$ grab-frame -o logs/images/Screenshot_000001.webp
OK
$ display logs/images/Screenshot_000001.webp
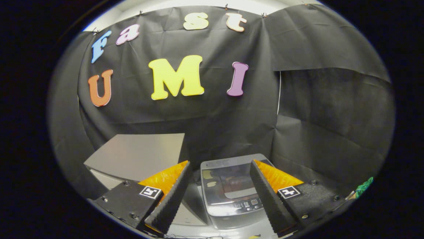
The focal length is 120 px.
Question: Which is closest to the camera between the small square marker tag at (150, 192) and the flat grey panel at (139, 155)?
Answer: small square marker tag

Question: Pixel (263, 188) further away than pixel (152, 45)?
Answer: No

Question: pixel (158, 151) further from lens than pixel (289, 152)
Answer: No

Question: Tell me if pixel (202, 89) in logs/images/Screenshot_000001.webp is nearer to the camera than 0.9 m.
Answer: Yes

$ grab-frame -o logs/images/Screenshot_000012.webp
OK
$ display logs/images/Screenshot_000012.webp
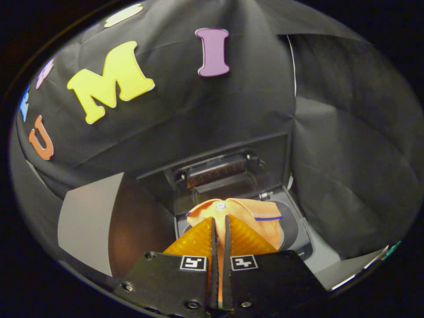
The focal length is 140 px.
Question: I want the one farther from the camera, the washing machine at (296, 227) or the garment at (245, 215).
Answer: washing machine

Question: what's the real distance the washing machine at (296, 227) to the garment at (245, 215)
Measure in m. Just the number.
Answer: 0.257

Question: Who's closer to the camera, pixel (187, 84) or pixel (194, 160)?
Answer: pixel (194, 160)

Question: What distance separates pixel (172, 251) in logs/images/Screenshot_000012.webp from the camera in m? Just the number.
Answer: 0.075

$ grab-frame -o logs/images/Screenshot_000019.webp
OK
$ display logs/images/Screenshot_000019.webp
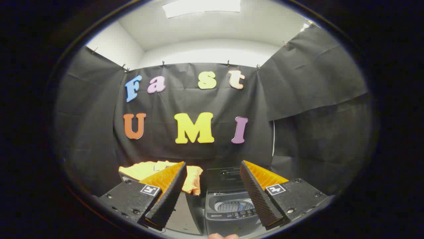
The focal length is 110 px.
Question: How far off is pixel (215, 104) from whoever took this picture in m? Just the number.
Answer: 1.018

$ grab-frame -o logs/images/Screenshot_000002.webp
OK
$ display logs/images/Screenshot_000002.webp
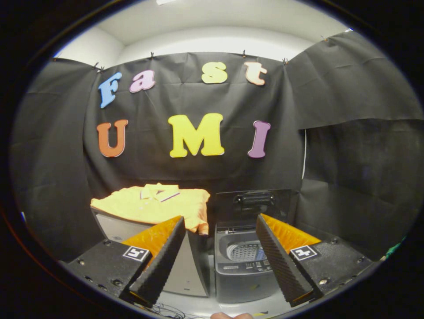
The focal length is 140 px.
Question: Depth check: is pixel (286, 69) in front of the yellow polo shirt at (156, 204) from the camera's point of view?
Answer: No

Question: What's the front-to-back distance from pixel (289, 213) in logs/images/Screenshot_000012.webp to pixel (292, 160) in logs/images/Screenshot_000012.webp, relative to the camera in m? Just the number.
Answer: 0.416

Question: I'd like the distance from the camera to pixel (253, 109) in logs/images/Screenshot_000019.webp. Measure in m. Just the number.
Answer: 1.024

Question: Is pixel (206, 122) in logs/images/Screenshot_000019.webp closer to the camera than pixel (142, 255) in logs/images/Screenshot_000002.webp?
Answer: No

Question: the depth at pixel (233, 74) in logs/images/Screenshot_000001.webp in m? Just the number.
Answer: 0.710

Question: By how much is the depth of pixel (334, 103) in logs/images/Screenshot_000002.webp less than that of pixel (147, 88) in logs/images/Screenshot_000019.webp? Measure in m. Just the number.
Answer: 0.474

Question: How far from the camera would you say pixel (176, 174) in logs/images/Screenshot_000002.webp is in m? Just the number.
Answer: 0.956

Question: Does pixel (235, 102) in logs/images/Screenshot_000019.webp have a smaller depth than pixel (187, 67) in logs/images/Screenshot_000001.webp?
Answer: No

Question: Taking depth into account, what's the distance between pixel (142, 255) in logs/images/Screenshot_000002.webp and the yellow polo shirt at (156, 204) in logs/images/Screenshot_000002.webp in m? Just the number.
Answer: 0.404

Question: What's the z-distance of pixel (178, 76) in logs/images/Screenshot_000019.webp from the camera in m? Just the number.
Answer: 1.026

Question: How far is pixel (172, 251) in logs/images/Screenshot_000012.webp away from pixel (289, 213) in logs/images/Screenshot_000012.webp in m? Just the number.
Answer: 0.350

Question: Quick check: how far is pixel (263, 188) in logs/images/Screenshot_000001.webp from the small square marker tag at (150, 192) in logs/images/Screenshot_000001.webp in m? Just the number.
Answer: 0.101

